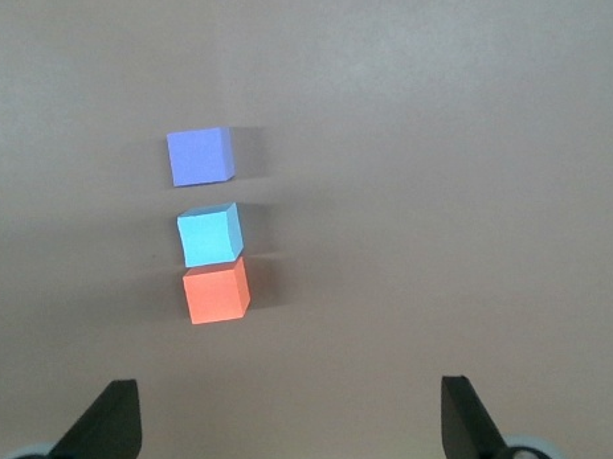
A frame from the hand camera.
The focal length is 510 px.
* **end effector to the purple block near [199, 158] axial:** 17 inches
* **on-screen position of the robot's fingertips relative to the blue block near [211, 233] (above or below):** below
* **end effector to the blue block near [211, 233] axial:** 17 inches
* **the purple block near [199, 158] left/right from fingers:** left 5 inches
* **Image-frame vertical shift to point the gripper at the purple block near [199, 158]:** up
